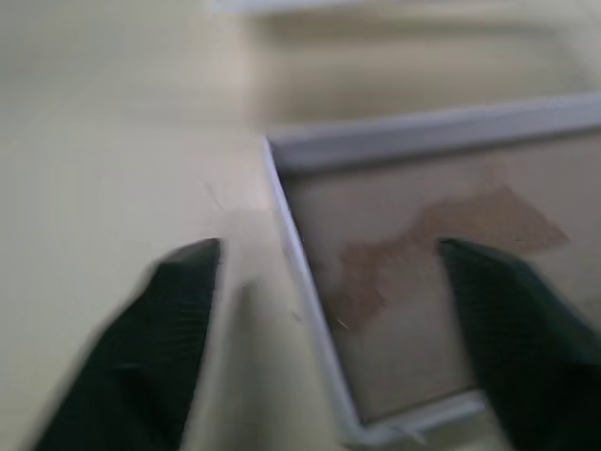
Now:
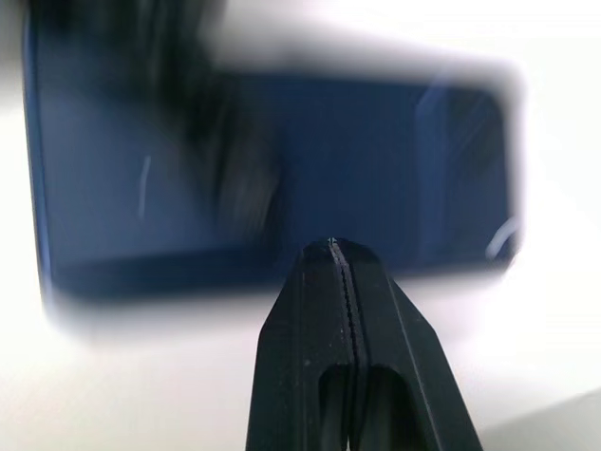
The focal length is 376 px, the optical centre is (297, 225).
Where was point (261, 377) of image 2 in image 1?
on the gripper
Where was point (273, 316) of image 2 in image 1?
on the gripper
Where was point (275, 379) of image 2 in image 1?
on the gripper
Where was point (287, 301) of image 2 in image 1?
on the gripper
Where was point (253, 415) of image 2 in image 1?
on the gripper
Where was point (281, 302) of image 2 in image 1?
on the gripper
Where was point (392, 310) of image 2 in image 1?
on the gripper
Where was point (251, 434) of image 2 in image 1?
on the gripper
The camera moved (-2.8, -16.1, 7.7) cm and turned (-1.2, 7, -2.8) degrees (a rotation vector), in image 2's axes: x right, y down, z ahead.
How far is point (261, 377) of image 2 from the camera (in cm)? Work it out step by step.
Same point in image 1: it moves with the camera, so can't triangulate
Estimated depth ≈ 5.7 cm
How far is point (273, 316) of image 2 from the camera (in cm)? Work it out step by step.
Same point in image 1: it moves with the camera, so can't triangulate
Estimated depth ≈ 6.5 cm
